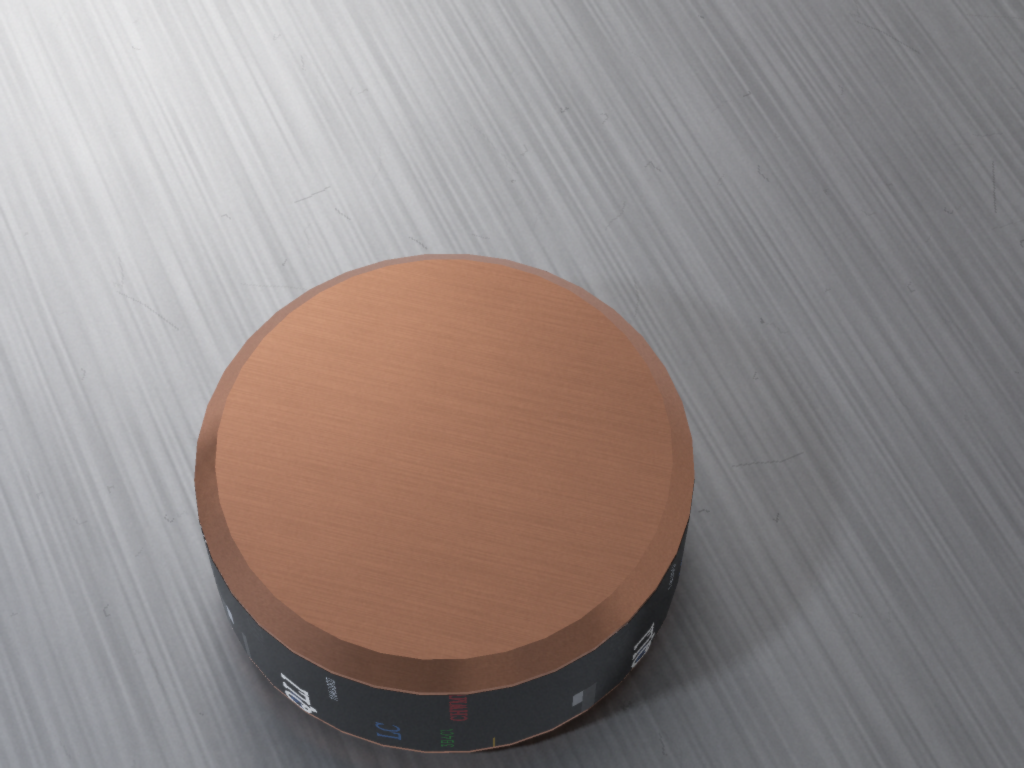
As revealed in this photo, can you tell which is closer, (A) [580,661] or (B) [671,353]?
(A) [580,661]

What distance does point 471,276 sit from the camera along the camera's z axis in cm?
35.9

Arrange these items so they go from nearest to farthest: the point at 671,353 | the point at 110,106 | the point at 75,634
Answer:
the point at 75,634 < the point at 671,353 < the point at 110,106

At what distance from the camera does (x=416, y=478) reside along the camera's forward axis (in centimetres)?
33.8

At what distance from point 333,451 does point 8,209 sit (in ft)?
0.36

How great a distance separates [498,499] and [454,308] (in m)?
0.04

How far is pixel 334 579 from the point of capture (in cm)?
32.9

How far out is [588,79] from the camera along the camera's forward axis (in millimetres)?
427

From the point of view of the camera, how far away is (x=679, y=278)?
40.2 cm

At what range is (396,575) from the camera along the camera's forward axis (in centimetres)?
32.9

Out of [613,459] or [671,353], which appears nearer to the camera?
[613,459]

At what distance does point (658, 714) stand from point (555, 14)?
0.16 meters

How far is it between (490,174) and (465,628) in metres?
0.12

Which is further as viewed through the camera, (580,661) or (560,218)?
(560,218)

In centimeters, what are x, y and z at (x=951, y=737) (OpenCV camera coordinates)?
(7.6, 6.2, 35.3)

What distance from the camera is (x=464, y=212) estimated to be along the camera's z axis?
1.343ft

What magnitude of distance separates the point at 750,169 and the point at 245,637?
14.6cm

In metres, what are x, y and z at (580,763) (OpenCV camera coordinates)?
(0.012, 0.065, 0.350)

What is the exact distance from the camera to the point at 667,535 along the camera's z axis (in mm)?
335

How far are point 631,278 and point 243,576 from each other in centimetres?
11.1

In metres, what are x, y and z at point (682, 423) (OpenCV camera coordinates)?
(0.029, 0.007, 0.347)

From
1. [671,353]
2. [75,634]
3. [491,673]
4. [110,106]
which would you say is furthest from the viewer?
[110,106]

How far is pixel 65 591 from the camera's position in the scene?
0.37 meters
